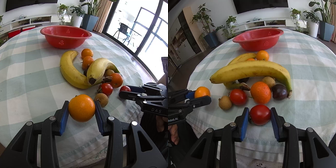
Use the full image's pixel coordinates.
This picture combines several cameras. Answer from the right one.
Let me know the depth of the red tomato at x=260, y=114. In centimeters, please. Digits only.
10.4
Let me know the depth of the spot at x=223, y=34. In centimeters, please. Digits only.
187.2
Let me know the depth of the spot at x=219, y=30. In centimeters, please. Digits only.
172.8
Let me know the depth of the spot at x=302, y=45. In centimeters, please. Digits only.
24.4
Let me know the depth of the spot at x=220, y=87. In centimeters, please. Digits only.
20.3
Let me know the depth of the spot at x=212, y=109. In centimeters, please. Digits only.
16.2
